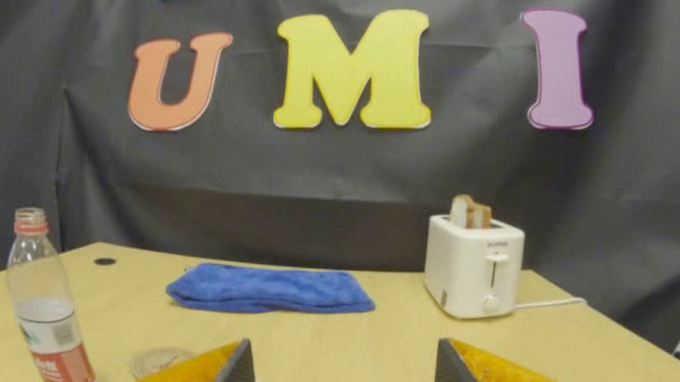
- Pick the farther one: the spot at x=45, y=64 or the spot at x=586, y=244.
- I think the spot at x=45, y=64.
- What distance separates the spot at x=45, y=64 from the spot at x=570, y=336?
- About 137.5 cm apart.
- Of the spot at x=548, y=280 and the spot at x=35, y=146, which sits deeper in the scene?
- The spot at x=35, y=146 is further away.
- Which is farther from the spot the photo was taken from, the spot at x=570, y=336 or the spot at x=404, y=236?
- I'd go with the spot at x=404, y=236.
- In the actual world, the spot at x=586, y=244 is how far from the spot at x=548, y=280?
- Approximately 11.6 cm.
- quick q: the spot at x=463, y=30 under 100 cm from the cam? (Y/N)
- Y
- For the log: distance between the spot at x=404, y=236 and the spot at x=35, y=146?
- approx 99.1 cm
